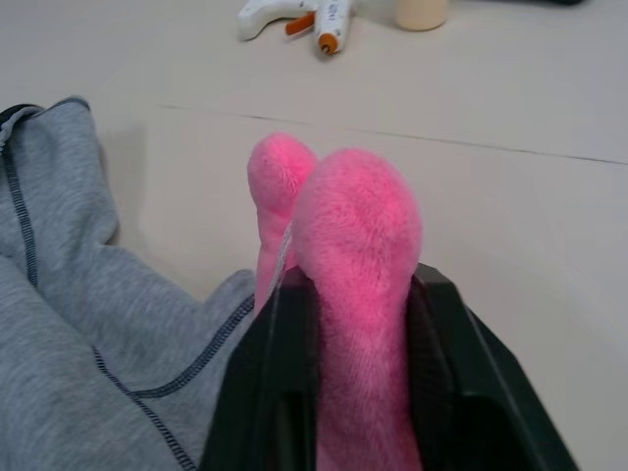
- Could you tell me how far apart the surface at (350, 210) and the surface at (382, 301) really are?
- Straight line: 0.018 metres.
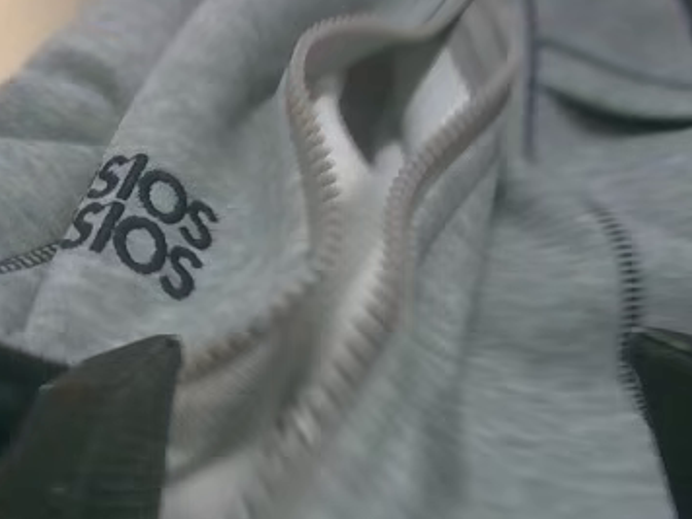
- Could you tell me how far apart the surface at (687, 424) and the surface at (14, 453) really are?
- Straight line: 0.070 metres.
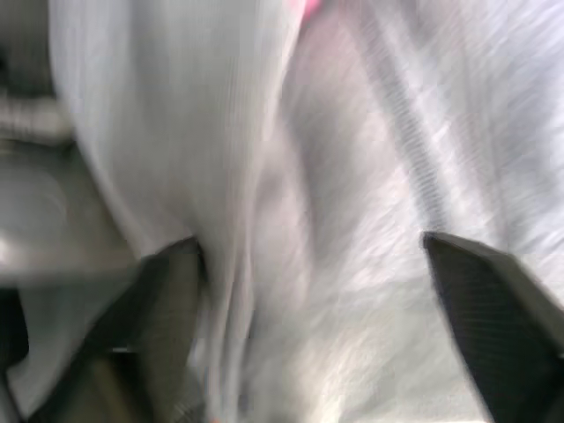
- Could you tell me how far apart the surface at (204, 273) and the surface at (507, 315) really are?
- Straight line: 0.065 metres.
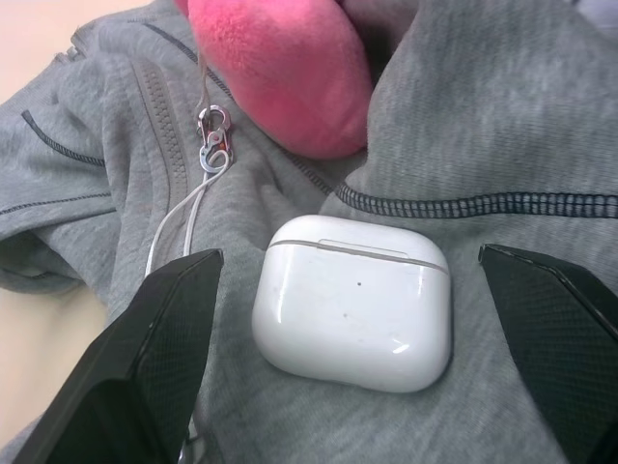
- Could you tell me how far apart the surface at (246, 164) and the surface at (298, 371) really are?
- Straight line: 0.081 metres.
